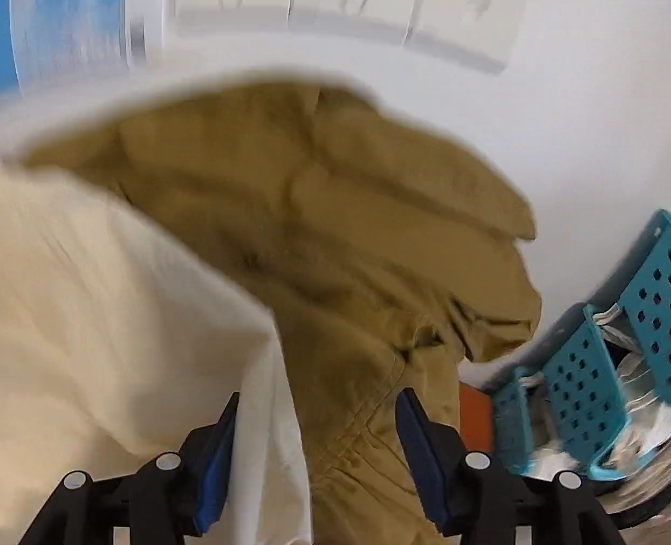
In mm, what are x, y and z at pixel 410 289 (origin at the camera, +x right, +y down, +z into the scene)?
(50, 11, 217)

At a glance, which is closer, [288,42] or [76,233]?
[76,233]

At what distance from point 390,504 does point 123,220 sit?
0.200m

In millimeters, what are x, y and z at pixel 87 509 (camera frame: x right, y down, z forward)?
(-50, 46, 39)

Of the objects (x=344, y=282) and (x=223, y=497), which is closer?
(x=223, y=497)

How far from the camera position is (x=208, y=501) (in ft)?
0.187

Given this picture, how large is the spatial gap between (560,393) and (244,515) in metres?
0.613

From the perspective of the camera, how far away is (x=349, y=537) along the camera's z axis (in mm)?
124

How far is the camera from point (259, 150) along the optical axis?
0.212m

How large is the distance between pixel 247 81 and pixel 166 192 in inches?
4.28

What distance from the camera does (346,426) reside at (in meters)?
0.156

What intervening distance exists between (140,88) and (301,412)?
28.3 centimetres

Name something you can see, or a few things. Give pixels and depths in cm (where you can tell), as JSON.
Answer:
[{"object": "map", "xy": [23, 25]}, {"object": "olive-brown garment", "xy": [330, 246], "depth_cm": 21.0}, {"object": "teal perforated basket", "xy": [670, 332]}]

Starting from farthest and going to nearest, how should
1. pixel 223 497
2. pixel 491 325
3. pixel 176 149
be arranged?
pixel 491 325
pixel 176 149
pixel 223 497

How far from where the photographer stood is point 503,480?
5.7 centimetres

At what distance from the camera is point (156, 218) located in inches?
7.52

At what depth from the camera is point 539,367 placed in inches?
23.35

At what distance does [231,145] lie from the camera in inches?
8.23
